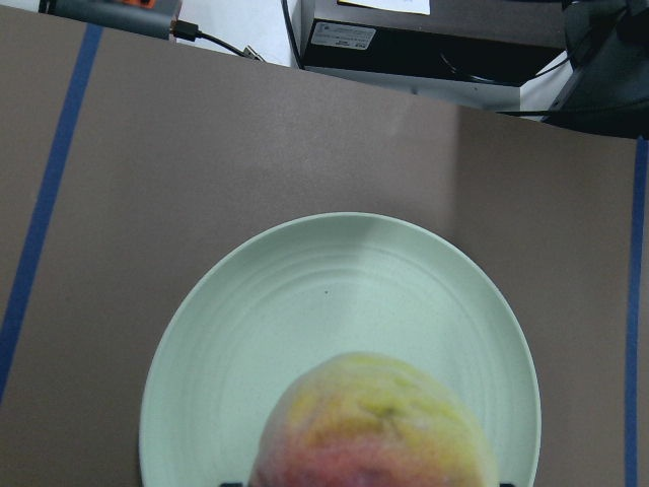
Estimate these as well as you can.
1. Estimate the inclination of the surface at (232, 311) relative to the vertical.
Approximately 65 degrees.
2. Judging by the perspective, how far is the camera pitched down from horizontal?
Approximately 75 degrees.
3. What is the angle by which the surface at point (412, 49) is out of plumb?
Approximately 5 degrees.
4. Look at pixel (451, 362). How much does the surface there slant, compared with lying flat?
Approximately 11 degrees.
